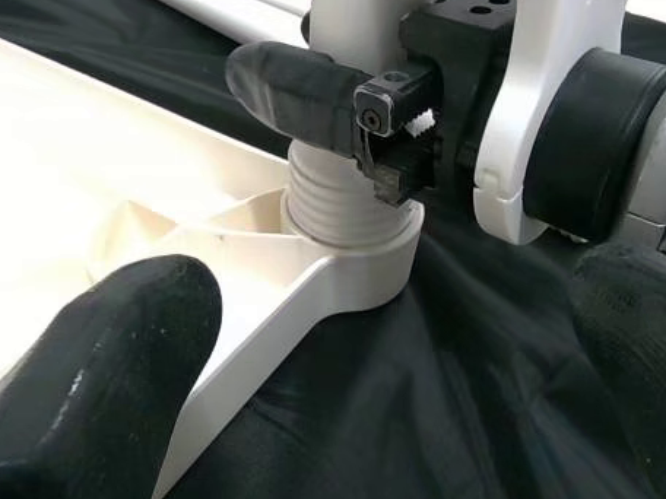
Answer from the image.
Query: Verify: point x=241, y=286 has smaller depth from the camera than point x=165, y=302.
Result: nope
Query: Between point x=352, y=54 and point x=472, y=469, which is at greater depth?
Result: Point x=472, y=469 is the more distant one.
Query: Tell me how far into the scene point x=501, y=431 sits, measured from the camera.
Result: Depth: 20.0 centimeters.
Query: Find the depth of point x=53, y=334.
Result: Approximately 7.0 centimeters.
Query: point x=324, y=172 further than 8 centimeters from cam
Result: yep
